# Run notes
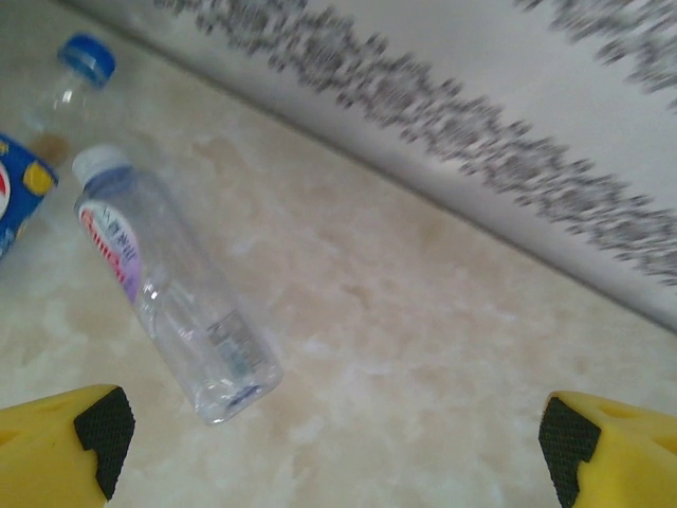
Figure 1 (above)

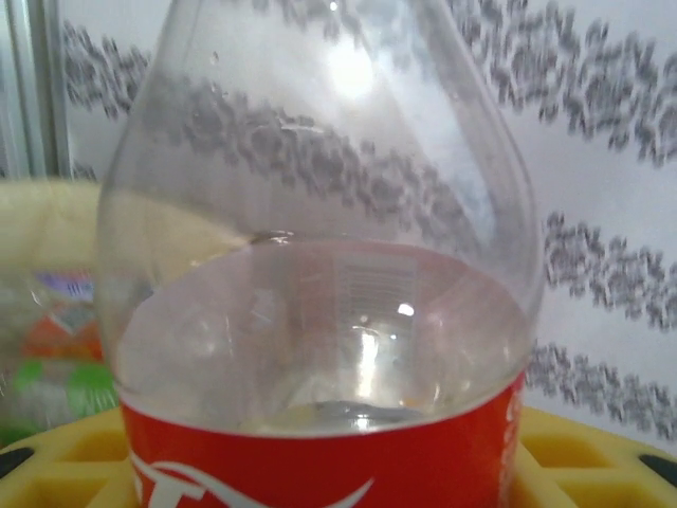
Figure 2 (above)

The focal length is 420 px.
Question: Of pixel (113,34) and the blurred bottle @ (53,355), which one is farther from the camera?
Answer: pixel (113,34)

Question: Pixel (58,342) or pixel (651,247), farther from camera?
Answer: pixel (651,247)

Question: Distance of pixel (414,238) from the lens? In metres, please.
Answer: approximately 0.346 metres

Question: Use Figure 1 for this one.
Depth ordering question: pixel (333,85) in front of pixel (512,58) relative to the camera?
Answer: nope

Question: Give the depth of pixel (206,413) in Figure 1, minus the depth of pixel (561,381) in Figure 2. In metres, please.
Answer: -0.223 metres

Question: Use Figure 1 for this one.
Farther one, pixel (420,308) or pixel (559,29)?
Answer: pixel (420,308)

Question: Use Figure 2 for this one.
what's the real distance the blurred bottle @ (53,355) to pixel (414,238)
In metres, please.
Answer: approximately 0.284 metres

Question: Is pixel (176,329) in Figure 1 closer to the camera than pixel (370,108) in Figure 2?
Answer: yep

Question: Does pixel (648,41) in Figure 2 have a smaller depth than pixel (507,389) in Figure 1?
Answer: yep

